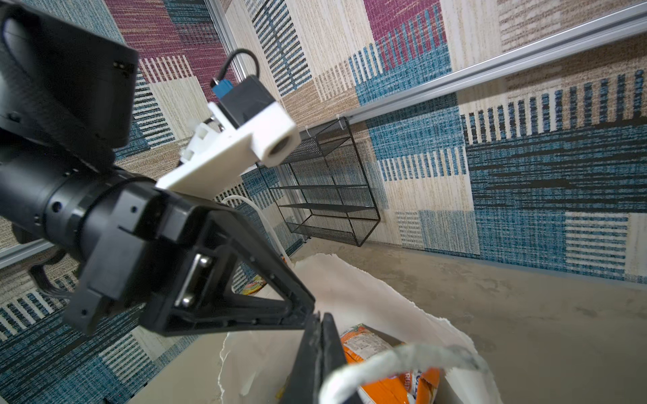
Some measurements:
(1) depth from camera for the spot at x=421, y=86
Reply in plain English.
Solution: The z-distance from the camera to the spot at x=421, y=86 is 42.7 cm.
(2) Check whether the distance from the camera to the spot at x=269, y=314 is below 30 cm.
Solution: yep
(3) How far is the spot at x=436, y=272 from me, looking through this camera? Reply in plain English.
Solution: Relative to the camera, the spot at x=436, y=272 sits at a depth of 54.0 cm.
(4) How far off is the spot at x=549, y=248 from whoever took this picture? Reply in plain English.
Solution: The camera sees the spot at x=549, y=248 at a depth of 45.3 cm.
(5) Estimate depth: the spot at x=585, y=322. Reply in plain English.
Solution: Seen from the camera, the spot at x=585, y=322 lies at a depth of 34.8 cm.
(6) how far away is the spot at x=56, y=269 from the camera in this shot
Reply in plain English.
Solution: Measured from the camera, the spot at x=56, y=269 is 52.9 cm away.
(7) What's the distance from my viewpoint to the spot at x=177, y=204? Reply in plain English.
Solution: From where the picture was taken, the spot at x=177, y=204 is about 11.3 cm away.
